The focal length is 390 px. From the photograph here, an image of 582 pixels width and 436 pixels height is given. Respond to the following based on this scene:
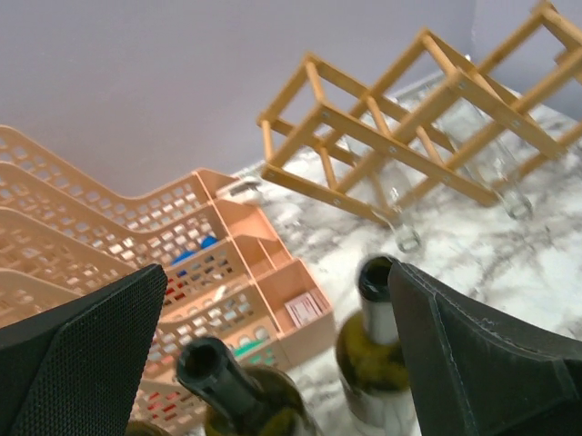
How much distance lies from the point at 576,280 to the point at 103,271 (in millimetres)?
585

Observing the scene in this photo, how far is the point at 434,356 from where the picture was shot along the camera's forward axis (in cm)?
10.6

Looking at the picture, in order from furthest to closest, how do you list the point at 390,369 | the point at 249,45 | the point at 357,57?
the point at 357,57 > the point at 249,45 > the point at 390,369

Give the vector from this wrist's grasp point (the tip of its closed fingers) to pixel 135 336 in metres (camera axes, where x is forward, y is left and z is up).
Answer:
(-0.027, 0.043, -0.016)

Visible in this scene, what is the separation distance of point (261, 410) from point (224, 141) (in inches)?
20.38

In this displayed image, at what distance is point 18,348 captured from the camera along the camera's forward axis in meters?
0.072

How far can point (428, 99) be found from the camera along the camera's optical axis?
17.75 inches

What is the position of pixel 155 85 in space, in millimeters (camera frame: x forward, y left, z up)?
(573, 196, 192)

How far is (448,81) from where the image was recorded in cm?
43.3

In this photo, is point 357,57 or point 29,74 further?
point 357,57

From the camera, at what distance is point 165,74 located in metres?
0.570

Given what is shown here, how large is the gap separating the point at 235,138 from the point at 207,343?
534mm

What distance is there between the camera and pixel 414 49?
1.661 ft

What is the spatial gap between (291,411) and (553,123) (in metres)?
0.693

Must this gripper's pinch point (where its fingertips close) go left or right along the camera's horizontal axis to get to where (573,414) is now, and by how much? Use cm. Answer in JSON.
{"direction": "right", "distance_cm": 4.7}

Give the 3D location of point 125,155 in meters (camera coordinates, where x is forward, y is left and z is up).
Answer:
(0.617, 0.259, 0.097)

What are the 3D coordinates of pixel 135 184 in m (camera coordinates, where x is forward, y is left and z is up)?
(0.656, 0.259, 0.055)

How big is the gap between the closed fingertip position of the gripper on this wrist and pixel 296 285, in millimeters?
376

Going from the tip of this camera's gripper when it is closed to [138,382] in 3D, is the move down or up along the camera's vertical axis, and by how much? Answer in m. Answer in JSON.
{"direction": "down", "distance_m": 0.032}

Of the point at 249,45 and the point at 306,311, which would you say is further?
the point at 249,45

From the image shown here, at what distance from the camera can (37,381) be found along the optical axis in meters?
0.075

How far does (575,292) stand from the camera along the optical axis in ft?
1.587

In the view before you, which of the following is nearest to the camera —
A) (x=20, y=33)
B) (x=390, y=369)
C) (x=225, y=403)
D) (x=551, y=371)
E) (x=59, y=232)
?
(x=551, y=371)

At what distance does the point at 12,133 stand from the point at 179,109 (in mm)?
226

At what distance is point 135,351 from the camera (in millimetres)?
122

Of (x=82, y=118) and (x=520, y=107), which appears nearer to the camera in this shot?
(x=520, y=107)

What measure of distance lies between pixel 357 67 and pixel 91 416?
74.3 centimetres
